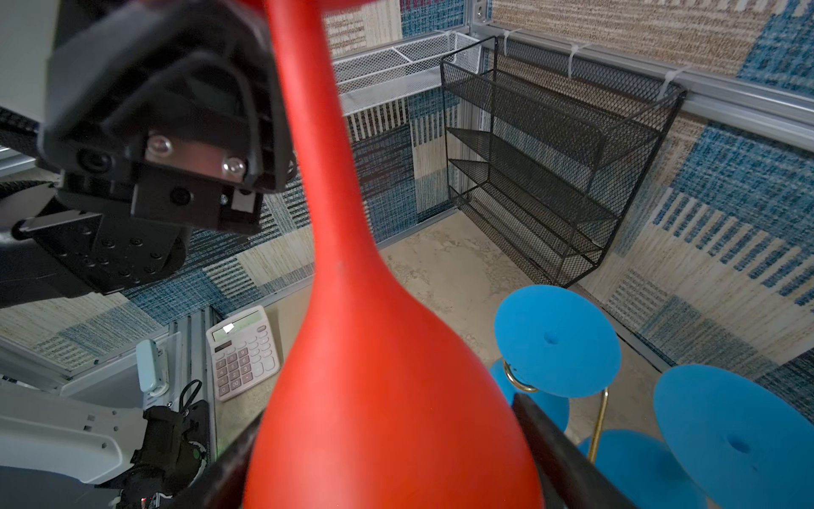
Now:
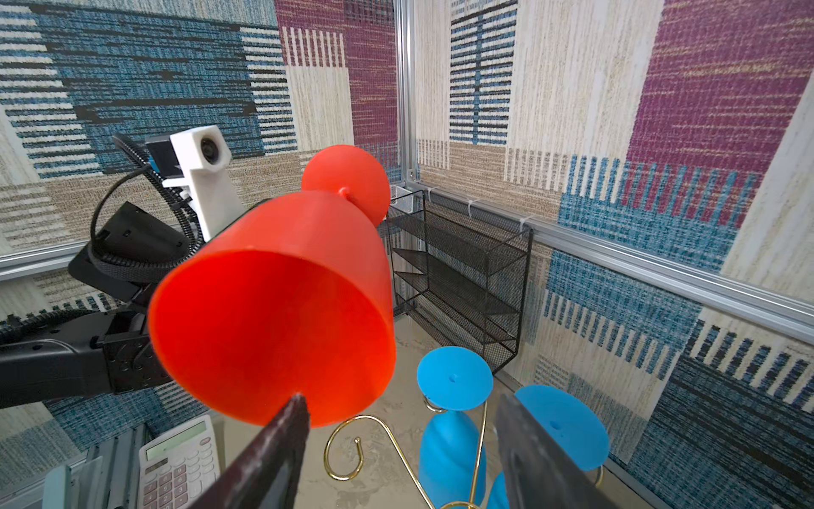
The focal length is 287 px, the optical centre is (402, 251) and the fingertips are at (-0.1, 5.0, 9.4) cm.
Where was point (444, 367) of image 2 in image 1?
[540, 319]
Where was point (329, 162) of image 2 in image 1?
out of view
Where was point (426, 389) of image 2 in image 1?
[510, 357]
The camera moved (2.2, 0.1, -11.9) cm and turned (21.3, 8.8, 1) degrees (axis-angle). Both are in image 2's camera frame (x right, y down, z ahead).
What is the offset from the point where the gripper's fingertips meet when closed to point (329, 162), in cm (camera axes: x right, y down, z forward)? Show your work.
Same point in image 1: out of view, so can't triangulate
Estimated depth ≈ 22.8 cm
Right of the camera ≈ -5.8 cm
Down from the camera ≈ -6.6 cm
From the fingertips = (right, down, depth) − fingertips = (-5.8, -6.6, 22.8) − (-0.1, 5.0, 9.4) = (-5.7, -11.6, 13.4) cm
Between the fingers? no
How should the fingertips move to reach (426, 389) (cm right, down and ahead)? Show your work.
Same point in image 1: (510, 357)
Lens distortion: small
Corrected for the turn = (510, 357) rotated by (-21.3, -8.8, -1) degrees = (484, 493)
Parallax in y = 493 − 389 = 104 px
Pixels from centre = 493 − 251 = 242 px
Depth = (focal length × move down − pixels from centre × move ahead) ÷ parallax = (287 × 0.1 − 242 × (-11.9)) ÷ 104 = (28.7 − (-2879.8)) ÷ 104 = 2908.5 ÷ 104 = 28.0 cm
Right of the camera ≈ 2.3 cm
Down from the camera ≈ 12.7 cm
From the fingertips = (right, down, depth) − fingertips = (2.3, 12.7, 28.0) − (-0.1, 5.0, 9.4) = (2.4, 7.7, 18.6) cm
Between the fingers? no
